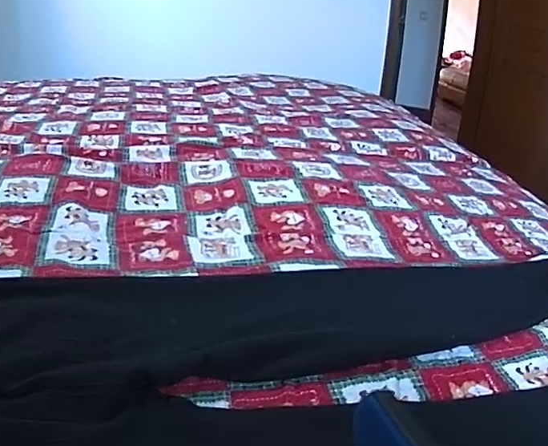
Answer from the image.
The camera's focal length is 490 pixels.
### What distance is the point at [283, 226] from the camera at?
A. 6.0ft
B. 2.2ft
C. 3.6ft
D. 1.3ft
B. 2.2ft

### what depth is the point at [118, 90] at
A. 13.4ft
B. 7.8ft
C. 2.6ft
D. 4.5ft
D. 4.5ft

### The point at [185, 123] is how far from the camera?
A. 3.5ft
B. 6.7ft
A. 3.5ft

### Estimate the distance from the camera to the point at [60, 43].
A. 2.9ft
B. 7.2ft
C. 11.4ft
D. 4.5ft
B. 7.2ft

